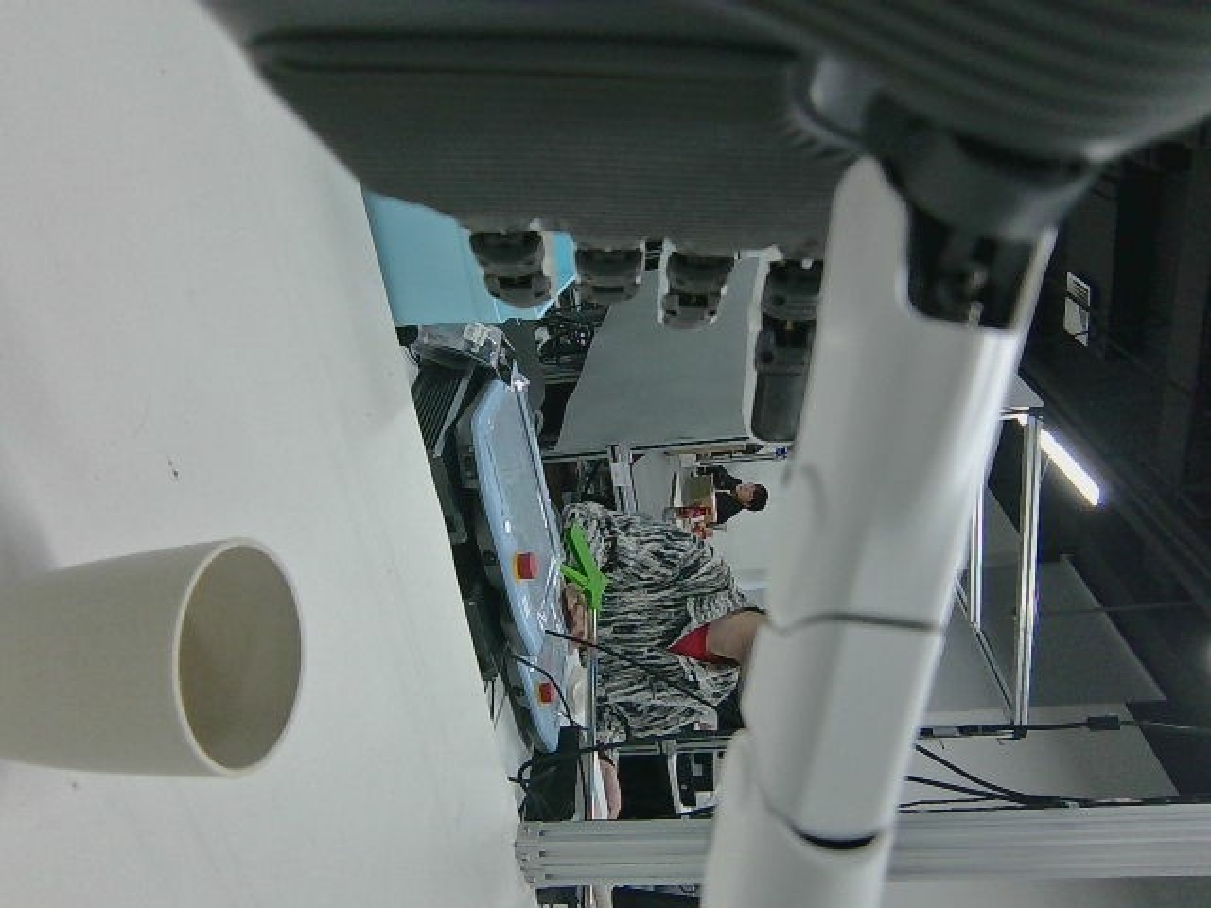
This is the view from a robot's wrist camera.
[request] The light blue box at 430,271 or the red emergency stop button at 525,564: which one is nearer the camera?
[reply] The light blue box.
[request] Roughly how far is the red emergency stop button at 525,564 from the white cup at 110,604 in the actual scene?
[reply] Around 0.668 m.
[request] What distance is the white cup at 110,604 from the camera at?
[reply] Around 0.272 m.
